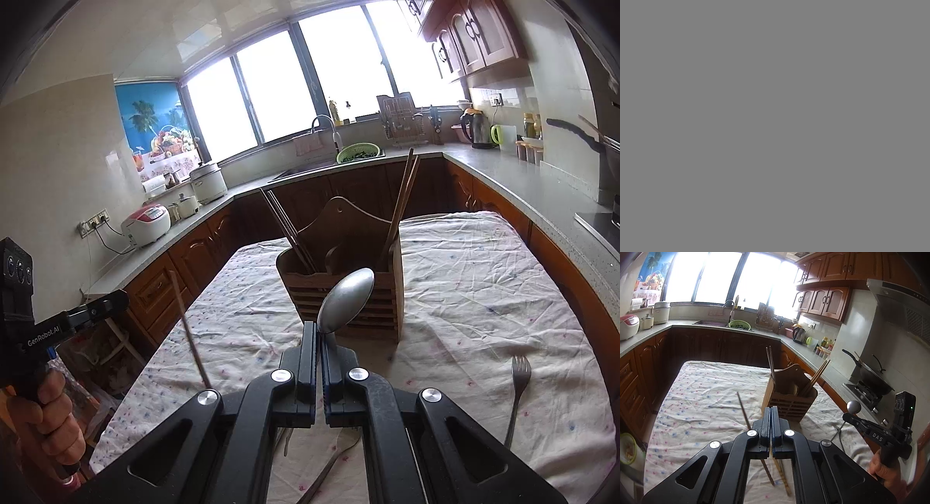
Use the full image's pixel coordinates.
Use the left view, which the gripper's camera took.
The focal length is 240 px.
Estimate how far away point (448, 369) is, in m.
0.234
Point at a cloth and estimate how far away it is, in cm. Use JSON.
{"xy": [484, 291], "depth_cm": 30.8}
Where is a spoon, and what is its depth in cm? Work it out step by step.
Position in the image: (347, 295)
Edges: (319, 332), (371, 269)
Size in the image = √((371 − 319)² + (332 − 269)²) = 82 px
Real size ≈ 3.8 cm
Depth = focal length × real size / size in the image = 240 × 3.8 / 82 = 11.1 cm
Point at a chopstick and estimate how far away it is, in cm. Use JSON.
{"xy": [189, 334], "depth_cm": 42.9}
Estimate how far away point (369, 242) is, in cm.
29.4
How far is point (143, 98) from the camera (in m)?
1.325
